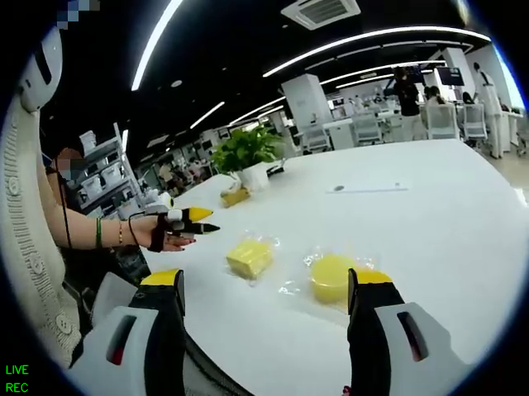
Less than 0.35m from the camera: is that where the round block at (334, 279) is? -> Yes
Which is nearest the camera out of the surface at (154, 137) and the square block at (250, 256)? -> square block at (250, 256)
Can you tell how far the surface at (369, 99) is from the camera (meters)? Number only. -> 4.60
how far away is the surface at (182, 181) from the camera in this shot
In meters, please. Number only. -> 5.29
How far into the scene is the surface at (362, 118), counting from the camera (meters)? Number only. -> 2.60
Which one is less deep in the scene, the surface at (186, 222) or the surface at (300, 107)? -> surface at (186, 222)
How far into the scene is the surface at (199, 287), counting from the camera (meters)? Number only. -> 0.36
